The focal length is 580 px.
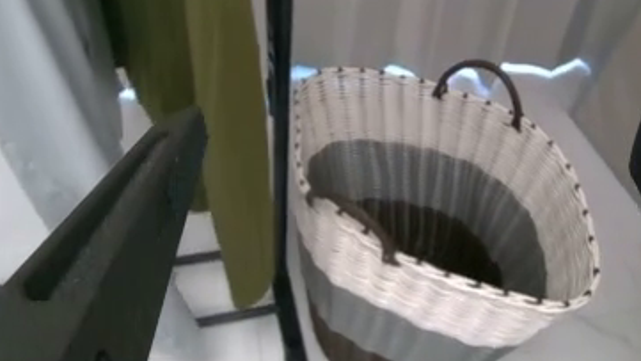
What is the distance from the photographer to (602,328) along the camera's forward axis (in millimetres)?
1144

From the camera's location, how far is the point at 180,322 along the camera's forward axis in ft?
3.21

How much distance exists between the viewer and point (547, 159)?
0.83 metres

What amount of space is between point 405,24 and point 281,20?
88.4 cm

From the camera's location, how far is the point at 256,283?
77.2 centimetres

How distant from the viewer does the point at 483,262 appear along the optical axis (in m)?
1.05

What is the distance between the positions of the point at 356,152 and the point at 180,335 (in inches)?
16.95

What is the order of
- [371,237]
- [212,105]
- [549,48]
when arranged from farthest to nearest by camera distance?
[549,48] > [371,237] > [212,105]

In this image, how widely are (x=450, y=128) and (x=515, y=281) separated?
0.28 m

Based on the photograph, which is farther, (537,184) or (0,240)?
(0,240)

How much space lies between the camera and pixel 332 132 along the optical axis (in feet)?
3.34

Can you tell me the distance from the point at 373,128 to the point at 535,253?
342mm

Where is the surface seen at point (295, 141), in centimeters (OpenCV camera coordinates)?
(-3.2, -5.7, 81.3)

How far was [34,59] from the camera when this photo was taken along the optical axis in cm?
51.4

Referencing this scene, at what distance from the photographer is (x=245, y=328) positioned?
1126 millimetres

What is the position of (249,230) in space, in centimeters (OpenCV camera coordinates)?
(-8.2, 5.7, 70.3)

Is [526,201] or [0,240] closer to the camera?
[526,201]

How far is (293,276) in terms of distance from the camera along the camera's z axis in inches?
46.70

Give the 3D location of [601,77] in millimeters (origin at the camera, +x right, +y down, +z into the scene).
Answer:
(766, -280, 1477)

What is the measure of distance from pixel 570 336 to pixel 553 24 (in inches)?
35.59

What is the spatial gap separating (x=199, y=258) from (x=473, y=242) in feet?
1.80

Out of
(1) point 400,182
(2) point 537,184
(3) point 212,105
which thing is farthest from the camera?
(1) point 400,182

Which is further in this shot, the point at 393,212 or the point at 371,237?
the point at 393,212
